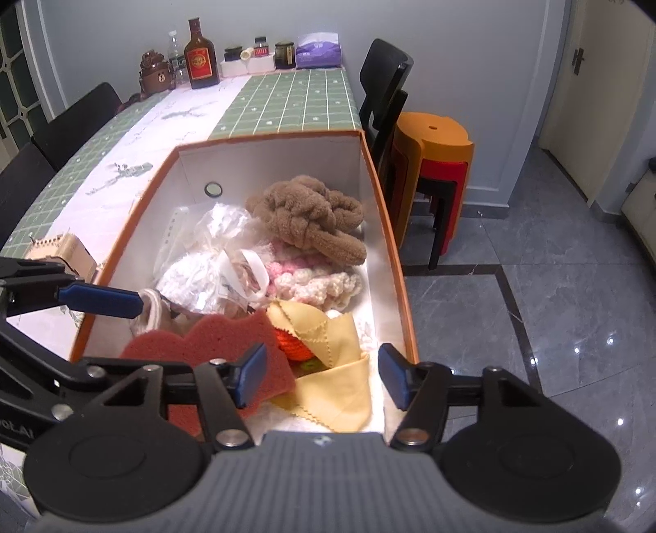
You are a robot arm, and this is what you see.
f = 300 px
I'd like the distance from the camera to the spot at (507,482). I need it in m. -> 0.038
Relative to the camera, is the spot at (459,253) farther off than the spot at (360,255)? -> Yes
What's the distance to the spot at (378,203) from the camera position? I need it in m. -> 0.238
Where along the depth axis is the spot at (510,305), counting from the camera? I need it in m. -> 1.150
